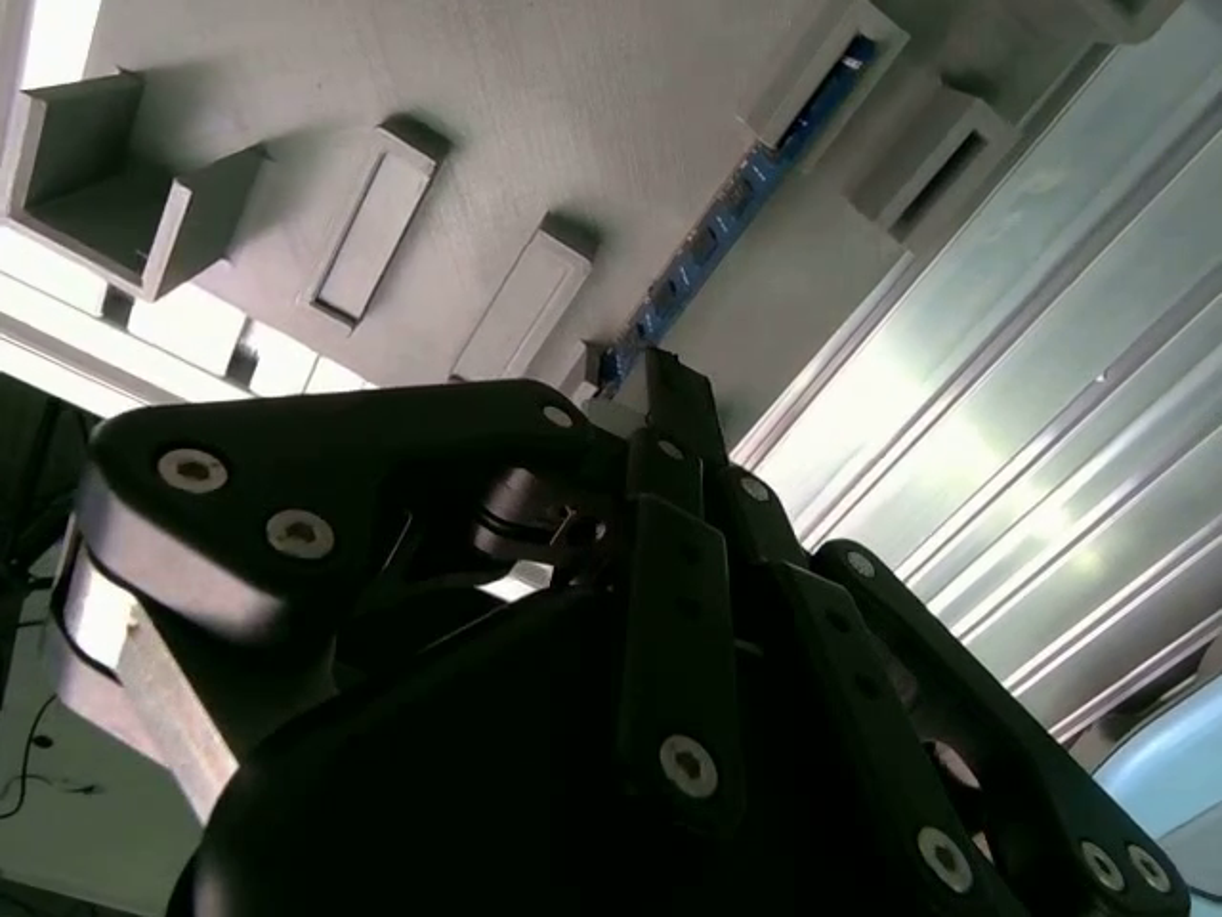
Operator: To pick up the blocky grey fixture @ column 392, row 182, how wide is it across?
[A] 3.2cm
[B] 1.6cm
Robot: B
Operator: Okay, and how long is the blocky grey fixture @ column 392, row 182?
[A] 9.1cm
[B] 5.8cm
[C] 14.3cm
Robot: B
